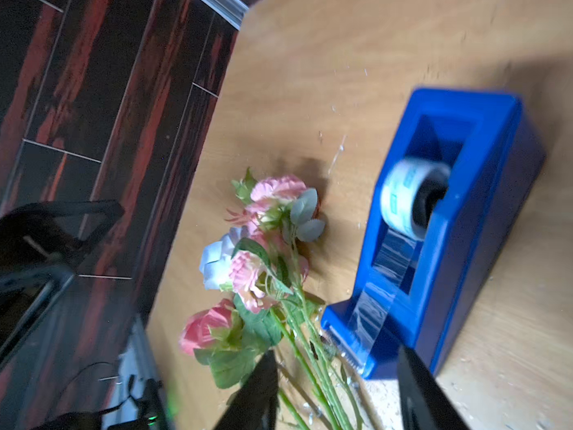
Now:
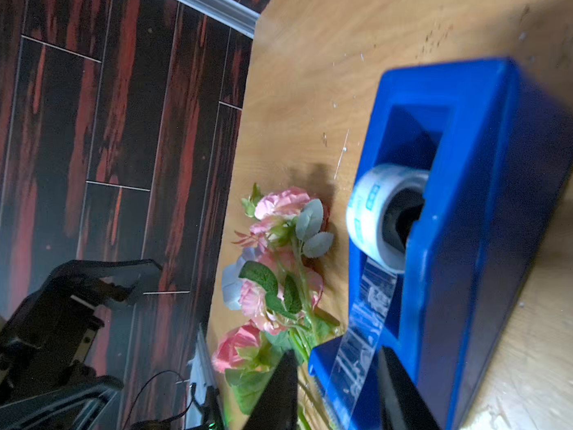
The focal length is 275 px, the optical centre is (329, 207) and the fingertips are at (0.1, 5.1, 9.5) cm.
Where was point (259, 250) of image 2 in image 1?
[249, 230]
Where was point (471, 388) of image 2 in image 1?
[449, 343]
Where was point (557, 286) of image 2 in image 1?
[517, 264]
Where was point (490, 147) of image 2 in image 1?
[497, 155]
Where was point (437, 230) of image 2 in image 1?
[457, 207]
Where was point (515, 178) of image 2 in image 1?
[506, 179]
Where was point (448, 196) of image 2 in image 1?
[468, 184]
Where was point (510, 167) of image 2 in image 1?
[505, 172]
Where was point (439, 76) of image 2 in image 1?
[464, 99]
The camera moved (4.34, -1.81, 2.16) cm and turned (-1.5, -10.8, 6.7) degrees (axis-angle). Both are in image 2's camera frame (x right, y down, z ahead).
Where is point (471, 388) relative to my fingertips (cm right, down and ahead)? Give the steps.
In image 1: (449, 343)
Lens distortion: small
Corrected for the turn = (449, 343) rotated by (1.5, 10.8, -6.7) degrees = (532, 330)
Shift in x = 532 - 471 = 61 px
Pixels from centre = 532 - 329 = 203 px
Depth = (focal length * move right - pixels from centre * move ahead) / shift = (275 * 4.34 - 203 * 2.16) / 61 = (1193.5 - 438.48) / 61 = 755.02 / 61 = 12.4 cm
Right of the camera ~ 6.4 cm
Down from the camera ~ 7.7 cm
From the fingertips = (right, down, depth) - fingertips = (6.4, 7.7, 12.4) - (0.1, 5.1, 9.5) = (6.3, 2.6, 2.9) cm
Would closing now pinch that exact spot? no
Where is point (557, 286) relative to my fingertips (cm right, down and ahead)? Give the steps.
In image 1: (517, 264)
Lens distortion: small
Corrected for the turn = (517, 264) rotated by (1.5, 10.8, -6.7) degrees = (611, 236)
Shift in x = 611 - 557 = 54 px
Pixels from centre = 611 - 329 = 282 px
Depth = (focal length * move right - pixels from centre * move ahead) / shift = (275 * 4.34 - 282 * 2.16) / 54 = (1193.5 - 609.12) / 54 = 584.38 / 54 = 10.8 cm
Right of the camera ~ 9.0 cm
Down from the camera ~ 2.9 cm
From the fingertips = (right, down, depth) - fingertips = (9.0, 2.9, 10.8) - (0.1, 5.1, 9.5) = (8.9, -2.2, 1.3) cm
Would closing now pinch that exact spot? no
